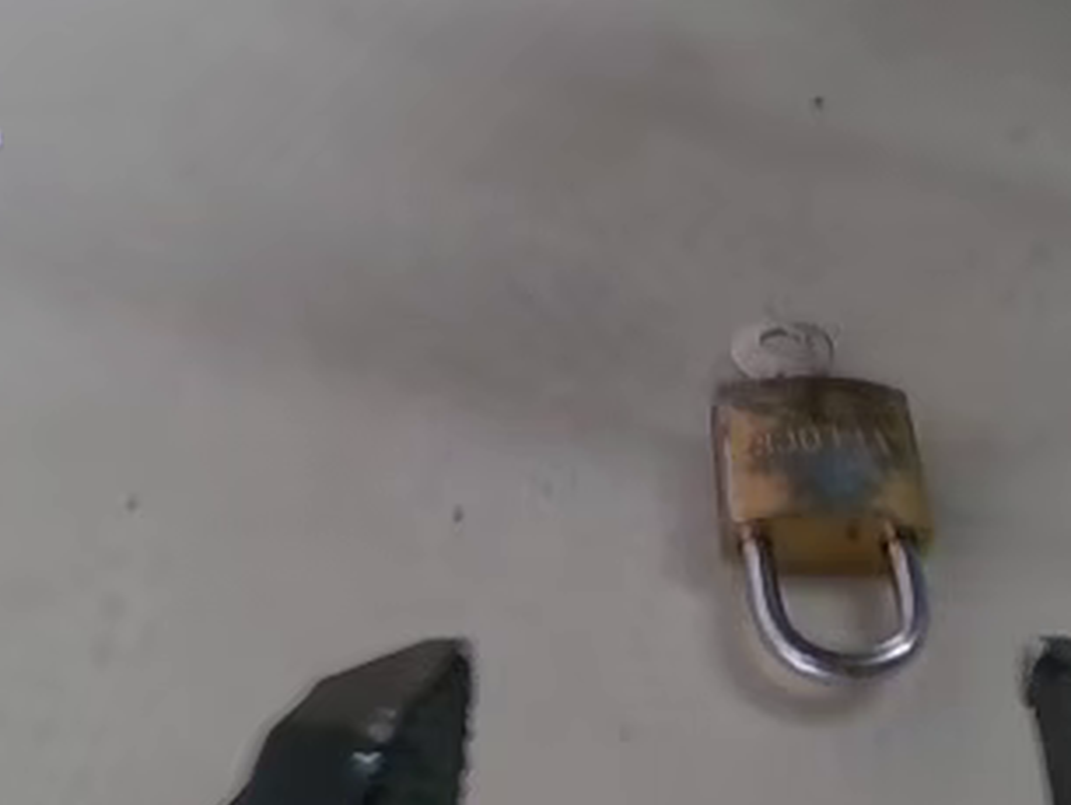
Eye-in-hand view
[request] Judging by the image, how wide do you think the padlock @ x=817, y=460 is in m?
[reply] 0.024 metres
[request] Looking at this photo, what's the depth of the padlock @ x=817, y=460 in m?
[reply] 0.160 metres
